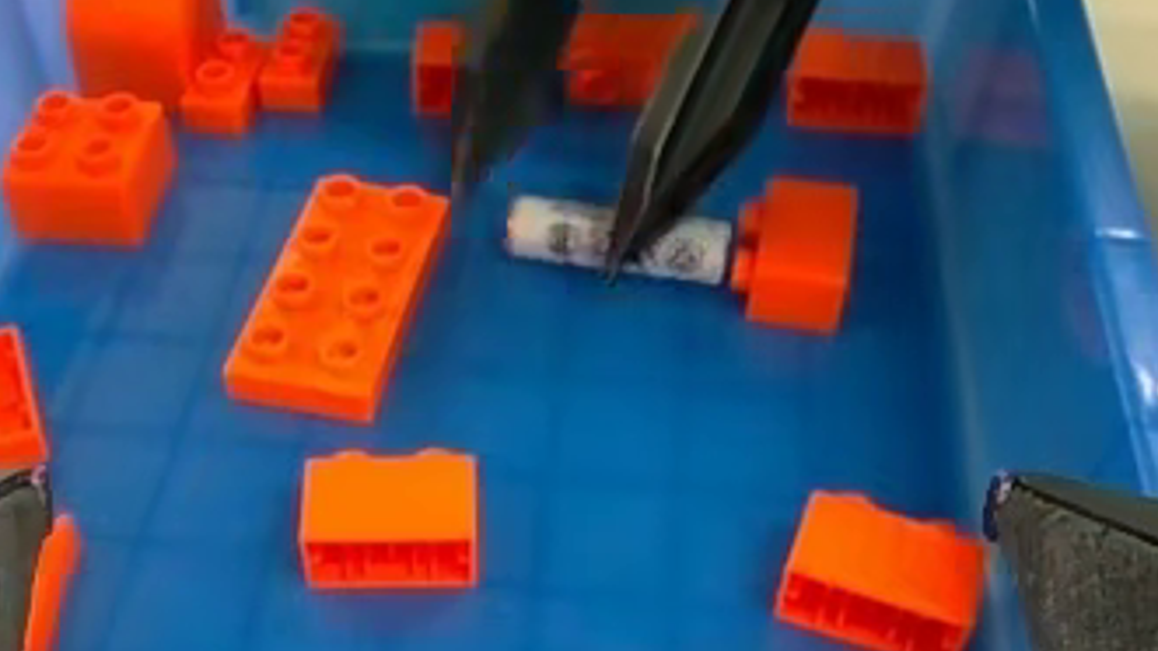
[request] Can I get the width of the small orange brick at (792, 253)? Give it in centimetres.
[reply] Maybe 2.3 cm.
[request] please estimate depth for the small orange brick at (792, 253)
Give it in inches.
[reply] I'd estimate 10.9 in.
